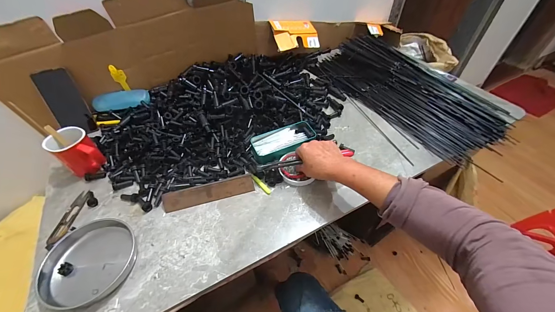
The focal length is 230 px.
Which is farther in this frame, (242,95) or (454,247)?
(242,95)

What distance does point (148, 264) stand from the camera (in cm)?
40.7

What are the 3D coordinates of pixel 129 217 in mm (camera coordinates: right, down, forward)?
(-297, 123, 470)

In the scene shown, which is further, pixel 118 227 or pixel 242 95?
pixel 242 95

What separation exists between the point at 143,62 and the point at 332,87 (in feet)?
1.97

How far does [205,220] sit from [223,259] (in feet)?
0.29

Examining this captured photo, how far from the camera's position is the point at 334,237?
3.936 ft

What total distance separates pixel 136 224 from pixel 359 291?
3.324 ft

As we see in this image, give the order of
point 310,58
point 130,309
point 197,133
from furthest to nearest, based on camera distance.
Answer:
point 310,58
point 197,133
point 130,309

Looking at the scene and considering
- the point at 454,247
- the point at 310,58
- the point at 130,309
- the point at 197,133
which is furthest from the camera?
the point at 310,58

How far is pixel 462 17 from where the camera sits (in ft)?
5.45

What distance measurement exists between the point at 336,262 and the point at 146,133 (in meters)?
1.05

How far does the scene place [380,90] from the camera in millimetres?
737

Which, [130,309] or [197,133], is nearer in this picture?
[130,309]

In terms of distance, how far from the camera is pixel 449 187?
96.3cm

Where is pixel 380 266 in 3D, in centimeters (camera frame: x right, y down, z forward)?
(53.9, 57.8, 122.8)

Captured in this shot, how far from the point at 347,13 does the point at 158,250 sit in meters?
1.14

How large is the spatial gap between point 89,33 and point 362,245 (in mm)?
1415

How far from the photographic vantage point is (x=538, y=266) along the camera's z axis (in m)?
0.21

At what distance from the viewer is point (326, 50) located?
3.236ft

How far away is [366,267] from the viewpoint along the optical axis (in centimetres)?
115.1

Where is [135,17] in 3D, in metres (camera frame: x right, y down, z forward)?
(-0.370, -0.362, 0.610)

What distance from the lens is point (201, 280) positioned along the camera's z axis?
0.39 metres
